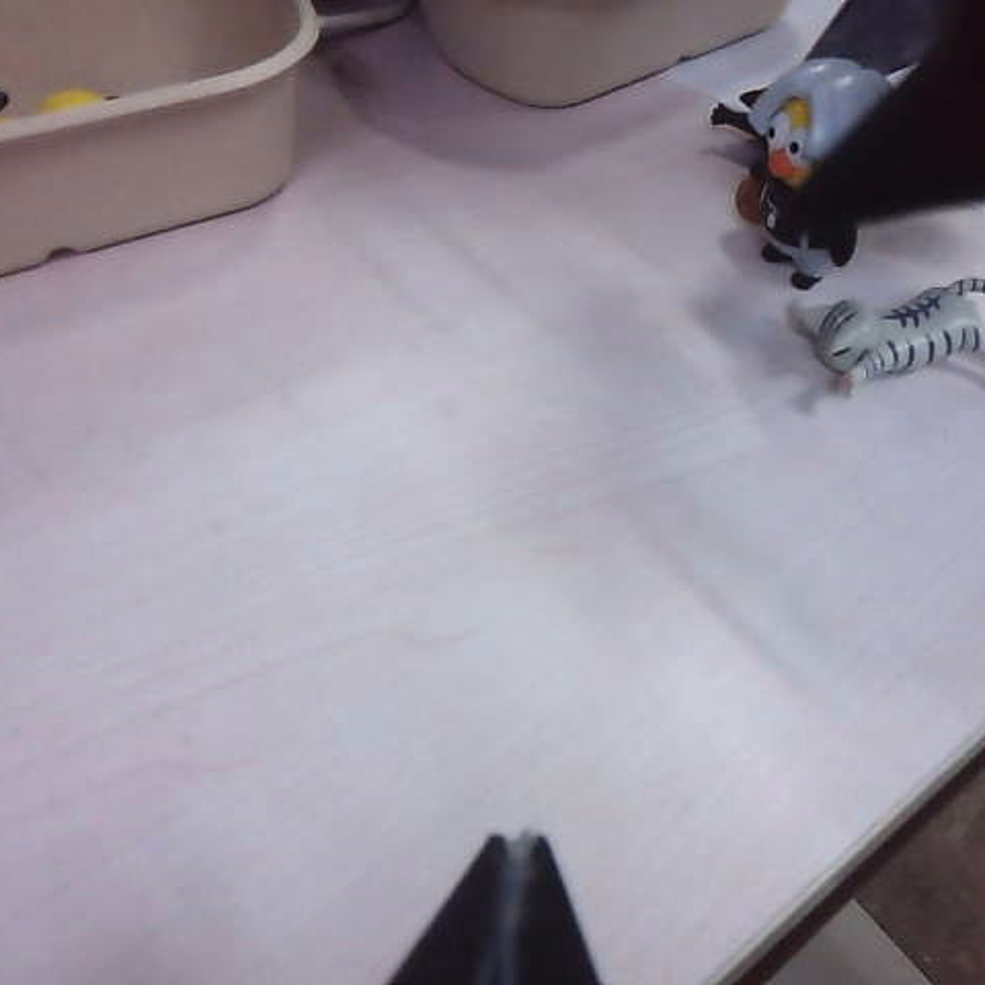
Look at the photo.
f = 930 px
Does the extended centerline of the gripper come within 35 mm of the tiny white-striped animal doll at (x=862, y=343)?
no
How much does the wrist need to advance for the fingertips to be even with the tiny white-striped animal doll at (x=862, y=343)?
6.8 in
